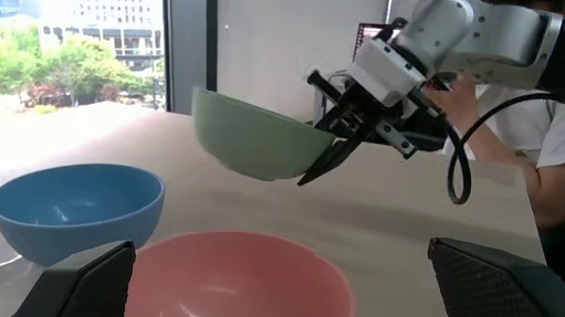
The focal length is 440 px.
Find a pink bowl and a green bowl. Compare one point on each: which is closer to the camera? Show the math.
Pink bowl: at (231, 314), depth ≈ 30.1 cm
Green bowl: at (250, 136), depth ≈ 36.5 cm
Comparison: 30.1 < 36.5
Answer: pink bowl
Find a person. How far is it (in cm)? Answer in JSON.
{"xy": [552, 136], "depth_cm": 80.8}
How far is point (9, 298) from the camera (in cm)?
33.6
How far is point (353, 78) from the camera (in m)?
0.349
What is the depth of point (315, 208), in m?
0.491
